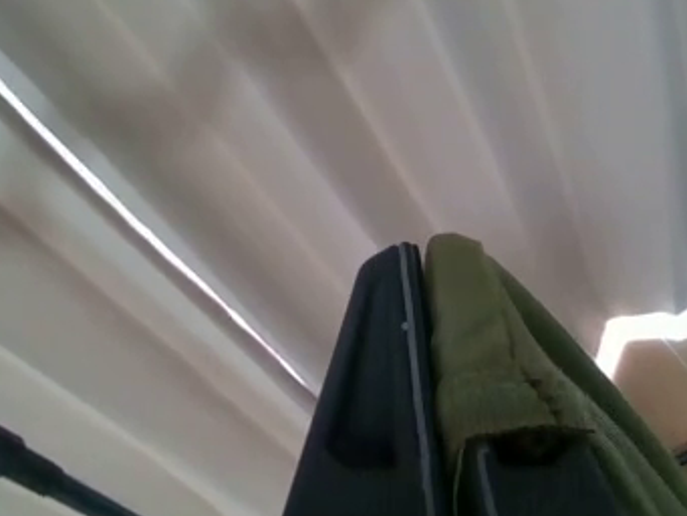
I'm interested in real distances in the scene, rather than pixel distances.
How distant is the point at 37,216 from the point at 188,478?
0.49 meters

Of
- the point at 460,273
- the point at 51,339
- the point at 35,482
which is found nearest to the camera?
the point at 460,273

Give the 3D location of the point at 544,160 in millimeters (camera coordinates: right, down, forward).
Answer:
(248, -120, 814)

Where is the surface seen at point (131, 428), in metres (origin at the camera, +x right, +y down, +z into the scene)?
(-0.285, 0.230, 0.891)

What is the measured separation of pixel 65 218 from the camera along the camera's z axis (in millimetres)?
698

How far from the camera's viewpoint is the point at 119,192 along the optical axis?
26.62 inches

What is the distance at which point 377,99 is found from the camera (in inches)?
28.08

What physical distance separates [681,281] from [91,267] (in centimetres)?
86.2

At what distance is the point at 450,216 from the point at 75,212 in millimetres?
432

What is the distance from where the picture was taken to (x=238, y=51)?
0.62 metres

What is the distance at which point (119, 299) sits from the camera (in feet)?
2.69

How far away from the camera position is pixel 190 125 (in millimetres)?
686

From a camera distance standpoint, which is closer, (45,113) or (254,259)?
(45,113)

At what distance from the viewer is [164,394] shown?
911 millimetres

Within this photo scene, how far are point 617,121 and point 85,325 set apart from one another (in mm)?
688

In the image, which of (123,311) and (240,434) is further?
(240,434)

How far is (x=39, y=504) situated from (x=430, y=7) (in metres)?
0.91

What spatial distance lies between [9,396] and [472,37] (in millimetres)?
702

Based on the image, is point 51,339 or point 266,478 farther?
point 266,478

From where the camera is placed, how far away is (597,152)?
2.698 ft

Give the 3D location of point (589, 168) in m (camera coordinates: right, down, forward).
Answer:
(0.312, -0.114, 0.839)

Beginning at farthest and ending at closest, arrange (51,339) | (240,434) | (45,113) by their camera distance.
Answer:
(240,434) > (51,339) > (45,113)

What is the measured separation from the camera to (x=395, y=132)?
74.2 centimetres
